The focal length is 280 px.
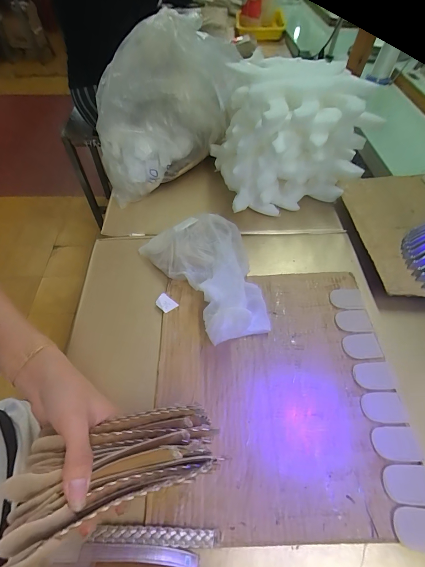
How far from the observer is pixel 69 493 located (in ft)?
0.647

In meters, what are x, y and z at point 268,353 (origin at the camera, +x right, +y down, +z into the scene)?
(0.073, 0.091, 0.359)

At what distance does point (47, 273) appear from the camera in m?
1.277

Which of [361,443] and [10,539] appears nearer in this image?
[10,539]

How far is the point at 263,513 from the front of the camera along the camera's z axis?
267 mm

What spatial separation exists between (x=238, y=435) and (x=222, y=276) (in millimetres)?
191

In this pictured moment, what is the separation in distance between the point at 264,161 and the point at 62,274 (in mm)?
1126

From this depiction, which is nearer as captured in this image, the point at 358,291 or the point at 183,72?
the point at 358,291

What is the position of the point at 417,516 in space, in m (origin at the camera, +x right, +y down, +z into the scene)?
(0.196, 0.223, 0.264)

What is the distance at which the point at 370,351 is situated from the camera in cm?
35.7

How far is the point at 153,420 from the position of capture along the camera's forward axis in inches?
9.65

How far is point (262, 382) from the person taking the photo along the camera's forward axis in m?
0.338

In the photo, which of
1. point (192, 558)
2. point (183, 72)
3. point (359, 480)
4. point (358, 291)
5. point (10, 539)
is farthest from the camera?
point (183, 72)

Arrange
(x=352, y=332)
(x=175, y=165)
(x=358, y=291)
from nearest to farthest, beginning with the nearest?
1. (x=352, y=332)
2. (x=358, y=291)
3. (x=175, y=165)

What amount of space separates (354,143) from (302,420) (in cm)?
42.2

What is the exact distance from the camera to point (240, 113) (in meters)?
0.462

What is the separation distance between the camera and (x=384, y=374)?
1.115 feet

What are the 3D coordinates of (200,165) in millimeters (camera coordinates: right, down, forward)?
(-26, -252, 592)

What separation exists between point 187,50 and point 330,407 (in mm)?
532

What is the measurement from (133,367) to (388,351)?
354mm

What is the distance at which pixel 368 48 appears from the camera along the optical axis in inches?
25.77

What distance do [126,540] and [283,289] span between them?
33.0 centimetres

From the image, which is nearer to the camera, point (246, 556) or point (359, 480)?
point (246, 556)
